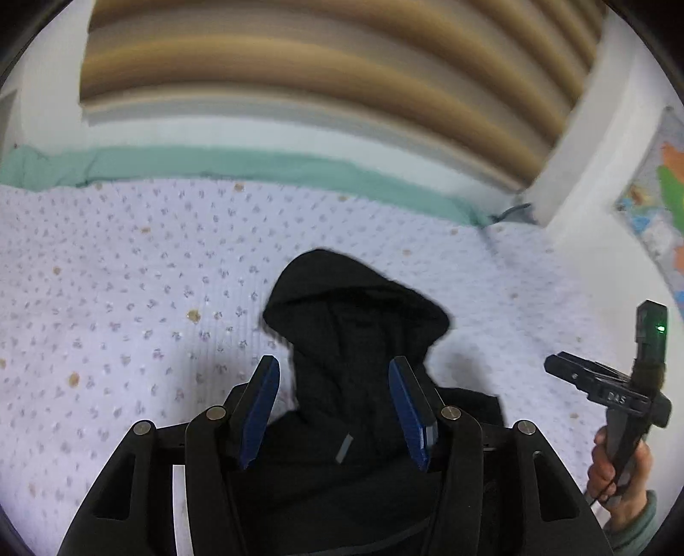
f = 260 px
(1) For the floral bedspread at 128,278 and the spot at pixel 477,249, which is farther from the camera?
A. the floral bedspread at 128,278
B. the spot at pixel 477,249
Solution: B
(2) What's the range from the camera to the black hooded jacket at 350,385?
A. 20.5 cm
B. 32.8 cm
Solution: B
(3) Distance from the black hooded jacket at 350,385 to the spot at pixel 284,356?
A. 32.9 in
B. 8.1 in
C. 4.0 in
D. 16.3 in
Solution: C
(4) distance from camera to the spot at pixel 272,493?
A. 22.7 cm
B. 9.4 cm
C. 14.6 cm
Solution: A
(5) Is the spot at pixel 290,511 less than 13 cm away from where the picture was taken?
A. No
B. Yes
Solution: A
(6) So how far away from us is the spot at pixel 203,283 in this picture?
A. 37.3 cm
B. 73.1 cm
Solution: A
